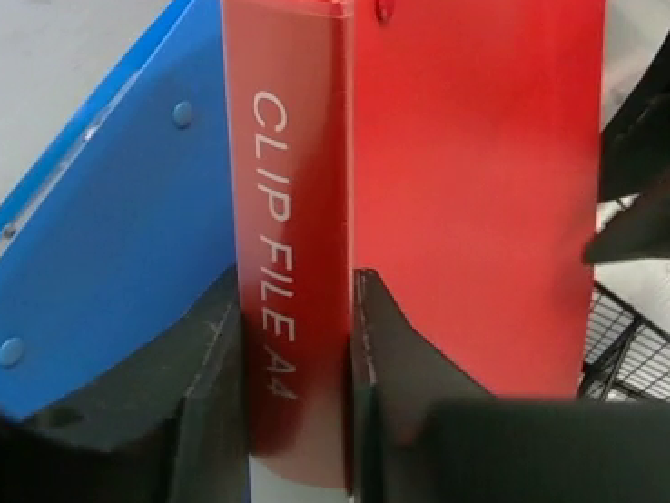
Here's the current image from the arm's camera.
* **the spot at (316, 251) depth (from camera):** 0.111 metres
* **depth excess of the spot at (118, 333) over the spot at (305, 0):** 0.133 metres
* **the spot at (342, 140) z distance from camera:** 0.102 metres
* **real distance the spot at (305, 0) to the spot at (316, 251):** 0.038 metres
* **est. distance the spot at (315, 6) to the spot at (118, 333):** 0.159 metres
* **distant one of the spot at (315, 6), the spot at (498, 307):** the spot at (498, 307)
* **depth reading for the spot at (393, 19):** 0.150 metres
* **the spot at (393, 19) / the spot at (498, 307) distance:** 0.118 metres
